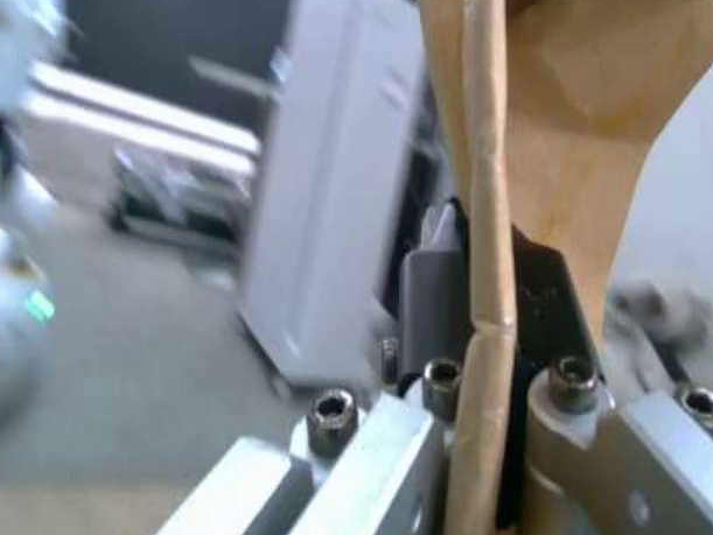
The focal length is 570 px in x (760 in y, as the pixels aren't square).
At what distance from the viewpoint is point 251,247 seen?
225.7cm

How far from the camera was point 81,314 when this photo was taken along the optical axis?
207.3 cm

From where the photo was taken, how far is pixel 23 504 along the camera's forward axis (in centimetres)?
118.8

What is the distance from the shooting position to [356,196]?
1.891 metres

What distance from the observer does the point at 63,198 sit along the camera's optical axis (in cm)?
334.3

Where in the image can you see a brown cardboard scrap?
(560, 53)

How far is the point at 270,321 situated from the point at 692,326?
1391mm

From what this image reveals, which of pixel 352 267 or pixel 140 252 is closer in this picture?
pixel 352 267

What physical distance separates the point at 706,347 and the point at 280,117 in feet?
5.026

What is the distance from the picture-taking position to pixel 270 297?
81.97 inches

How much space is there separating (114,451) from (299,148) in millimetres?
939

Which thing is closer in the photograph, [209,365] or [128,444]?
[128,444]

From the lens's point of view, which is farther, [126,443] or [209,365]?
[209,365]

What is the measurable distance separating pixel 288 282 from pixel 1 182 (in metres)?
0.831

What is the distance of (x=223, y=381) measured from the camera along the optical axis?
1900 millimetres

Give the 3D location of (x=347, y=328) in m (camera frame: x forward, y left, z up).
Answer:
(1.969, 0.027, -0.155)

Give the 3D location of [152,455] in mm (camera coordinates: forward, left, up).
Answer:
(1447, 488, -340)

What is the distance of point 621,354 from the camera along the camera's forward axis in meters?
1.102
